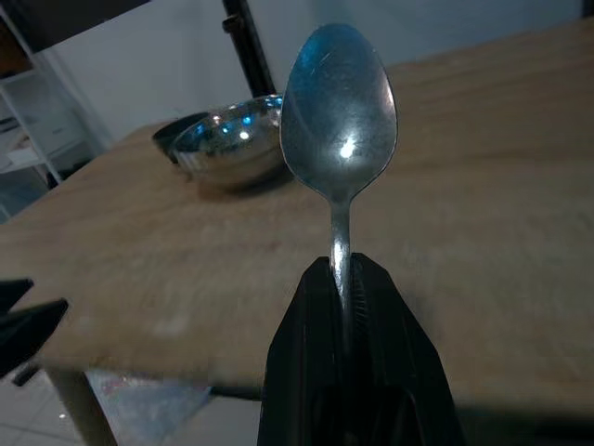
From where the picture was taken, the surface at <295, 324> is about 0.076 m away.
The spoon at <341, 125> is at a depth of 0.120 m.
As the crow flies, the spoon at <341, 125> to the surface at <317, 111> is 0.009 m.
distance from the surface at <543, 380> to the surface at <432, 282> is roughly 0.075 m
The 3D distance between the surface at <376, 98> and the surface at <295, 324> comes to 0.081 m.
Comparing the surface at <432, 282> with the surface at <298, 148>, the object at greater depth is the surface at <432, 282>.
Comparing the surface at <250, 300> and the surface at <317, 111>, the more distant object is the surface at <250, 300>.
